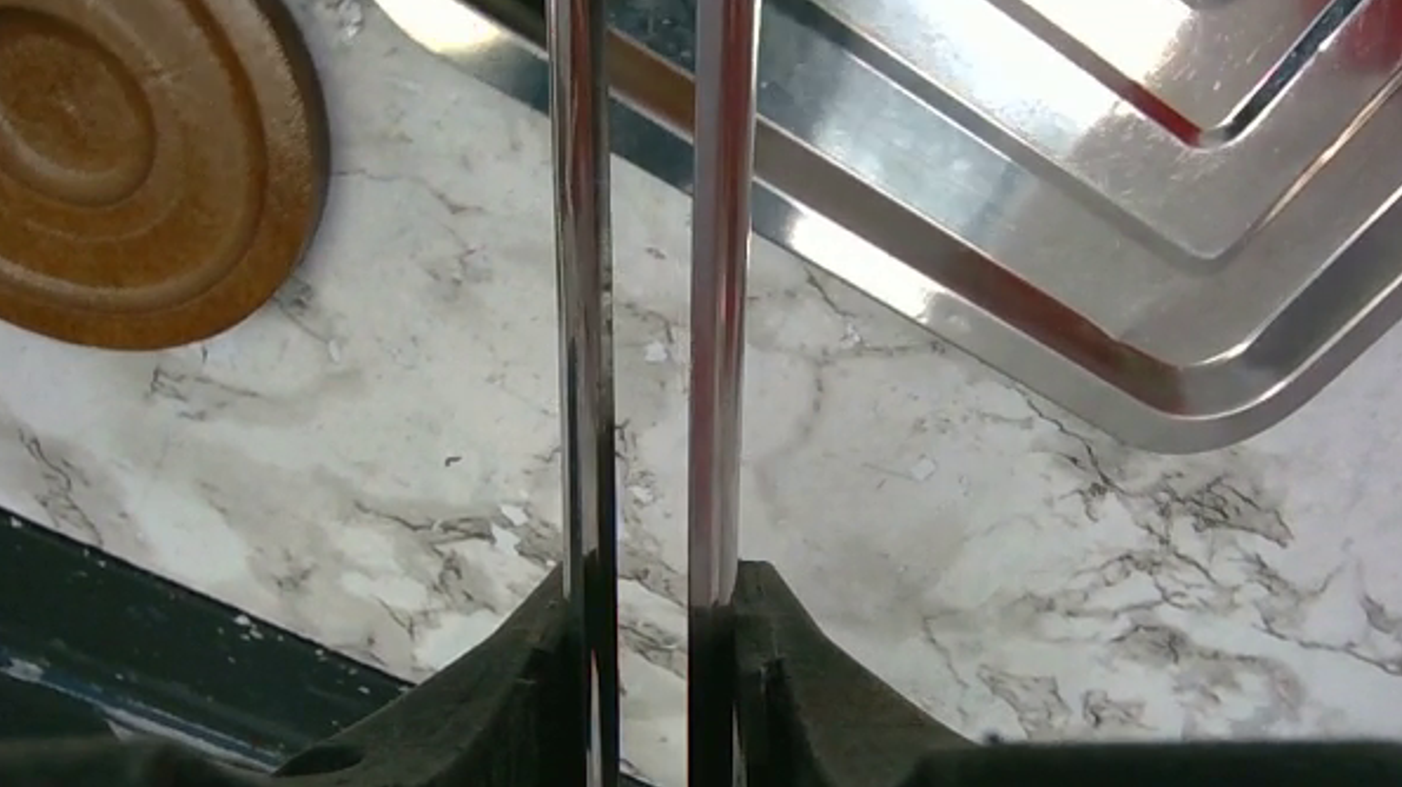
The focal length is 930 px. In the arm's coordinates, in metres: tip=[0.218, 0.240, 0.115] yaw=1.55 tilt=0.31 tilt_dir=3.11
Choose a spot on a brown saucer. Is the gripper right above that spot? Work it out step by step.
Brown saucer: pixel (137, 126)
Where the gripper would land: (668, 317)
Error right in the picture ≈ -0.115 m
Error up in the picture ≈ 0.050 m
Picture right, in the arm's axes = (cos(yaw), sin(yaw)) = (cos(1.55), sin(1.55)) = (0.021, 1.000)
Picture up, in the arm's axes = (-sin(yaw), cos(yaw)) = (-1.000, 0.021)
Move = error right * picture right + error up * picture up = -0.115 * (0.021, 1.000) + 0.050 * (-1.000, 0.021) = (-0.052, -0.114) m
Goal = tip + move = (0.218, 0.240) + (-0.052, -0.114) = (0.166, 0.126) m
Length of the move = sqrt((-0.052)^2 + (-0.114)^2) = 0.125 m
Lined up (within 0.02 m)? 0.125 >= 0.02, so no
